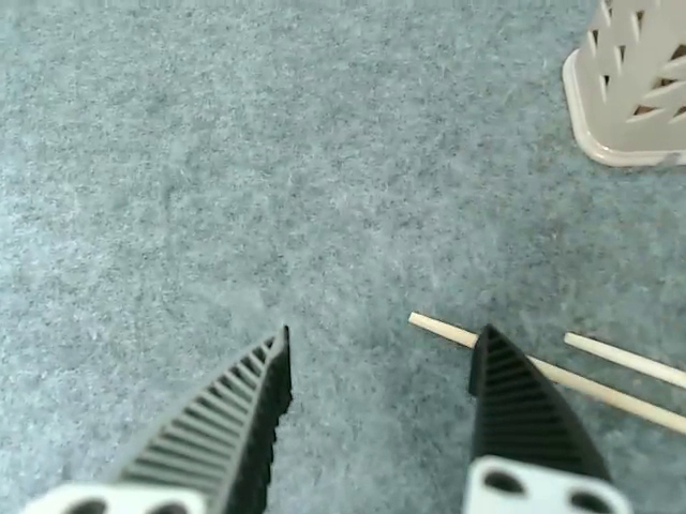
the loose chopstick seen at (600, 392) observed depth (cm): 18.9
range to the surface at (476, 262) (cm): 20.8
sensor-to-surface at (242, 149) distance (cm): 22.5
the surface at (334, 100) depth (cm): 23.4
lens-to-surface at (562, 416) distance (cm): 9.0
